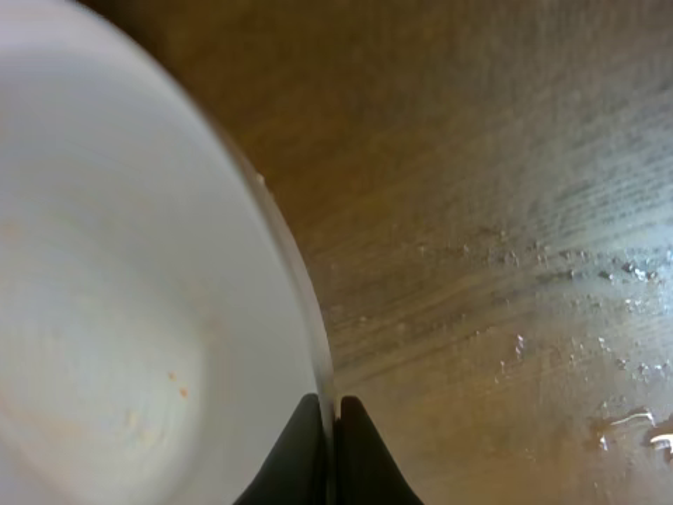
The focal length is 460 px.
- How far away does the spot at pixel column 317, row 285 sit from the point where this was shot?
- roughly 16.3 centimetres
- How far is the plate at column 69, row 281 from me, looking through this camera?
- roughly 11.0 centimetres
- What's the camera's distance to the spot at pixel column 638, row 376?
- roughly 17.1 centimetres
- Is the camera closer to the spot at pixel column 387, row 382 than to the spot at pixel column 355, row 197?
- no
